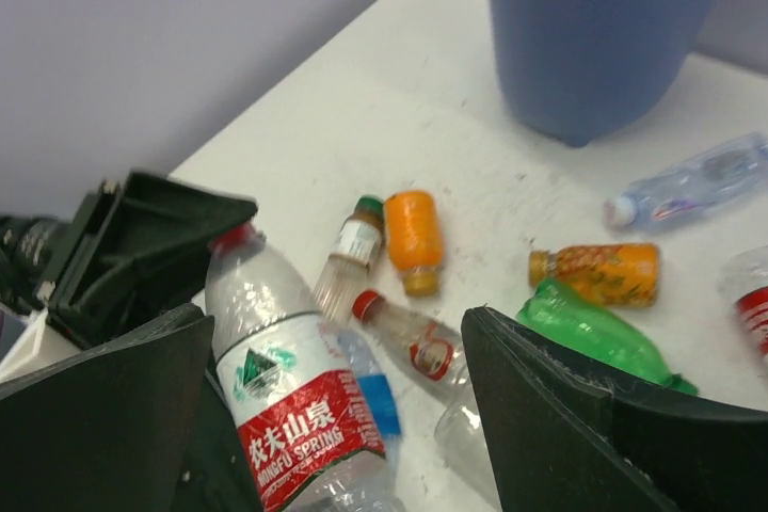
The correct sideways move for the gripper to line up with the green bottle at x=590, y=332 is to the right.
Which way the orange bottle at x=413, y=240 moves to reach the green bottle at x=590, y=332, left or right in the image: right.
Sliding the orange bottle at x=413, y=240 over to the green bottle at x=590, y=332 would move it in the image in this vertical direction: down.
